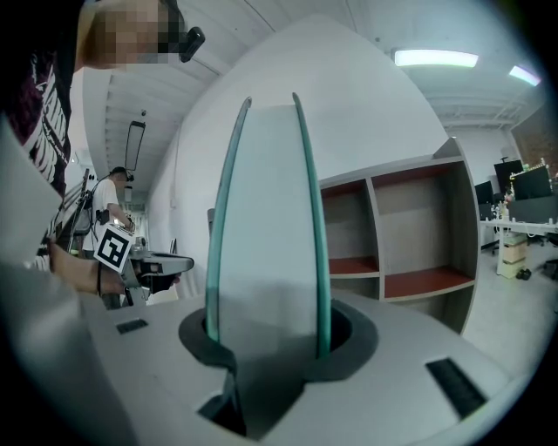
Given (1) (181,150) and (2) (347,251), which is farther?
(1) (181,150)

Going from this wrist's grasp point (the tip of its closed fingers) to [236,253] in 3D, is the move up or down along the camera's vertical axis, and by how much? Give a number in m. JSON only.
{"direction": "up", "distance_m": 0.036}

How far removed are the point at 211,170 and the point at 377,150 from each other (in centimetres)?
88.3

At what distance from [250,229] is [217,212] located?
0.073ft

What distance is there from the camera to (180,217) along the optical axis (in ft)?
3.613

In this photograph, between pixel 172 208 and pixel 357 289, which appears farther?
pixel 172 208

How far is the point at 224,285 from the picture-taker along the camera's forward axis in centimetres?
6.2

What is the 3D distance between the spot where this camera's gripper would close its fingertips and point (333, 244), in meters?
0.352

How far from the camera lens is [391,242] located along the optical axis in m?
0.311

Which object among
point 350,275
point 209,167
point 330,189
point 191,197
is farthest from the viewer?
point 191,197

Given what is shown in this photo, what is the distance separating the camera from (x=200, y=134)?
918mm

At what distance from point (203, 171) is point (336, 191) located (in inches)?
35.73

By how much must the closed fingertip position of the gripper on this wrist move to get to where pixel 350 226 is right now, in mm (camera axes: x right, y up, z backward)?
(227, 38, -272)

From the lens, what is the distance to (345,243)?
0.386 meters

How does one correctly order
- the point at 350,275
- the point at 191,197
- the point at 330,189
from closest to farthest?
the point at 350,275, the point at 330,189, the point at 191,197

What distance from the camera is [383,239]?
323 millimetres

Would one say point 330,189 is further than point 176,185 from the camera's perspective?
No

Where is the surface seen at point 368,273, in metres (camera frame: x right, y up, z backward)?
(0.197, -0.114, -0.246)

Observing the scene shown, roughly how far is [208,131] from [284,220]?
1.174 m

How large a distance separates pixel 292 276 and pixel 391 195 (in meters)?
0.411

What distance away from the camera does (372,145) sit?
0.325m

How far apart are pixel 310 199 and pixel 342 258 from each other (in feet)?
1.268

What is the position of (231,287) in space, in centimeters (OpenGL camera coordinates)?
(-2.5, -3.4, -6.2)

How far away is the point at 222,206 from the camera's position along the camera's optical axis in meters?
0.073

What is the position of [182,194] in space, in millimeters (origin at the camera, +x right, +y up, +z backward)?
(-910, 252, -1071)

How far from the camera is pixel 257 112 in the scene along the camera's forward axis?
3.97 inches

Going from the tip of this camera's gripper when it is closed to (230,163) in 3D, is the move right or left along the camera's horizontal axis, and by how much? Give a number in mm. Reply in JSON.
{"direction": "left", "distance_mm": 26}
